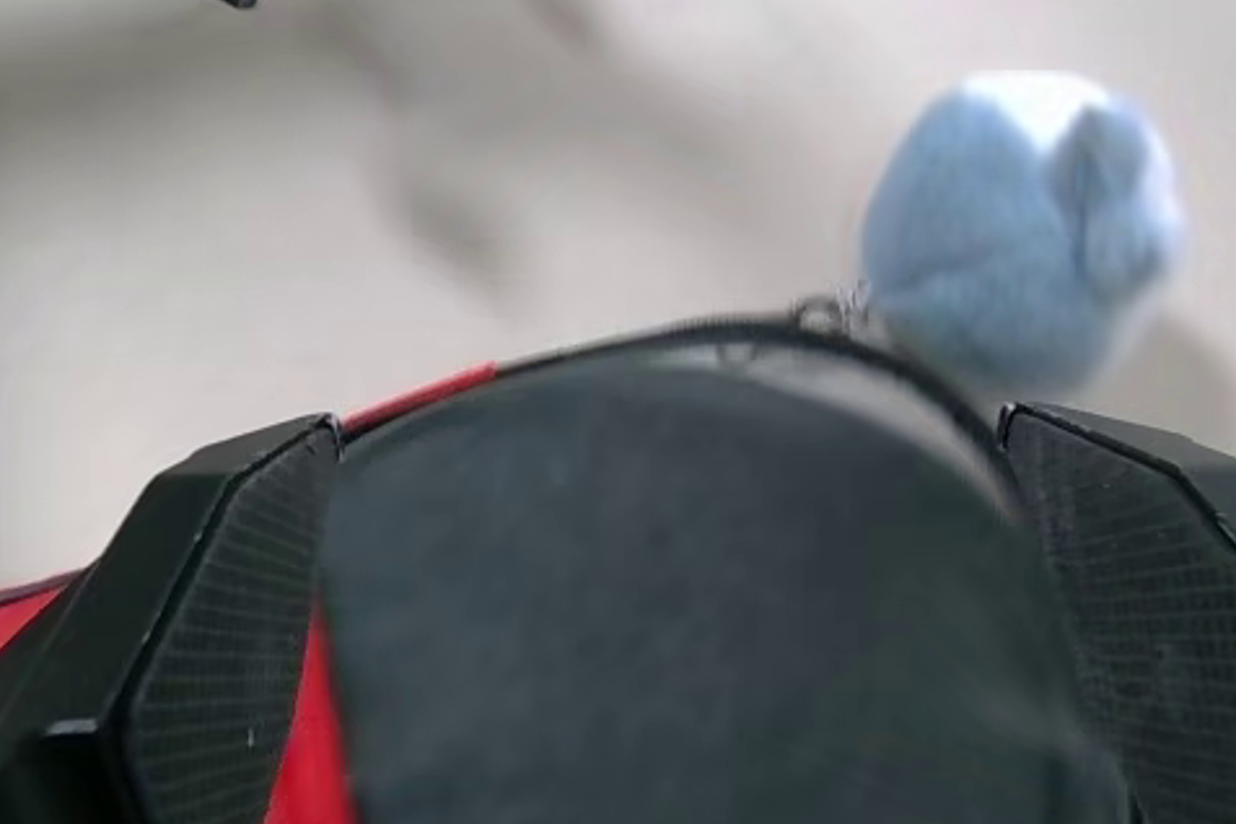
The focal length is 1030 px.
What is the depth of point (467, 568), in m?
0.210
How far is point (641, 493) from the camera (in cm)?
22.0
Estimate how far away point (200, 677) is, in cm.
6.9
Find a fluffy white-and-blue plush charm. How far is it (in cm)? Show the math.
Position in the image: (1024, 218)
Endpoints: (939, 369), (1105, 91)
Apparent size = √((1105 − 939)² + (369 − 91)²) = 324 px
True size ≈ 7.5 cm
Depth = focal length × true size / apparent size = 1030 × 7.5 / 324 = 23.8 cm
